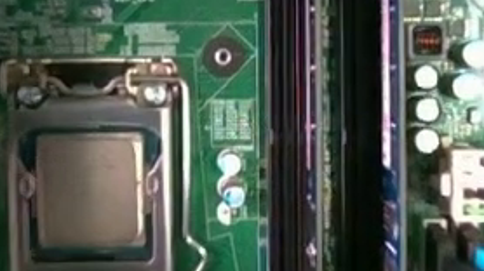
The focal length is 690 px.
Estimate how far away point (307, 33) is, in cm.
19.7
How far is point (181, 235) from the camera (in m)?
0.20
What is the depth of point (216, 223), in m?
0.20
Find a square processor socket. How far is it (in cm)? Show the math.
Pixel: (91, 198)
Edges: (91, 132), (91, 251)
Apparent span = 251 - 132 = 119 px
Physical span ≈ 3.4 cm
Depth = focal length * physical span / apparent span = 690 * 3.4 / 119 = 19.7 cm
